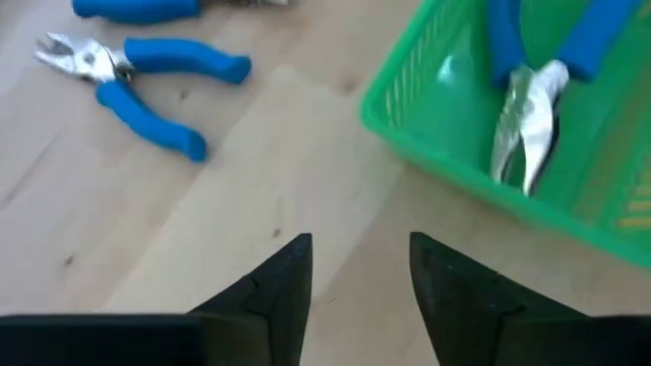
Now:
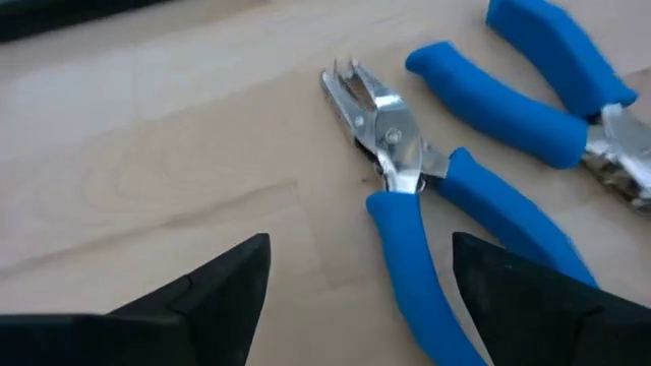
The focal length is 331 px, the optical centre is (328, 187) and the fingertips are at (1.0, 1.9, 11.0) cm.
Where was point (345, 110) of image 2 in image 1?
[62, 65]
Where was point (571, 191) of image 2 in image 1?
[219, 17]
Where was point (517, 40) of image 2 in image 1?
out of view
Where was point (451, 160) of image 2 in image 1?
[124, 48]
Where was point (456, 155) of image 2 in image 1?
[126, 42]
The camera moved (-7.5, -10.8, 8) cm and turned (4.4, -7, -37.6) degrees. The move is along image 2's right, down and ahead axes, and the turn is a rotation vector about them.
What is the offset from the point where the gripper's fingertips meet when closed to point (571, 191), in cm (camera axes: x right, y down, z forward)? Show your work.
Match in image 1: (219, 17)
Lens distortion: small
Corrected for the turn = (219, 17) rotated by (-4.4, 7, 37.6) degrees = (374, 31)
Shift in x = 374 - 571 = -197 px
Pixels from centre = 374 - 328 = 46 px
Depth = (focal length × move right - pixels from centre × move ahead) / shift = (331 × (-7.5) - 46 × 8) / (-197) = (-2482.5 - 368) / (-197) = -2850.5 / (-197) = 14.5 cm
Right of the camera ≈ 10.8 cm
Down from the camera ≈ 0.2 cm
From the fingertips = (right, down, depth) - fingertips = (10.8, 0.2, 14.5) - (1.0, 1.9, 11.0) = (9.8, -1.7, 3.5) cm
Would the fingertips close on that exact spot? no
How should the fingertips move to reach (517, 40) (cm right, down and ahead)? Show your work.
Match in image 1: out of view, so can't triangulate
Estimated depth ≈ 15.6 cm
Right of the camera = (x - centre x) × depth / focal length = (517 - 328) × 15.6 / 331 = 8.9 cm
Down from the camera = (y - centre y) × depth / focal length = (40 - 187) × 15.6 / 331 = -6.9 cm
From the fingertips = (right, down, depth) - fingertips = (8.9, -6.9, 15.6) - (1.0, 1.9, 11.0) = (7.9, -8.8, 4.6) cm
Would the fingertips close on that exact spot? no
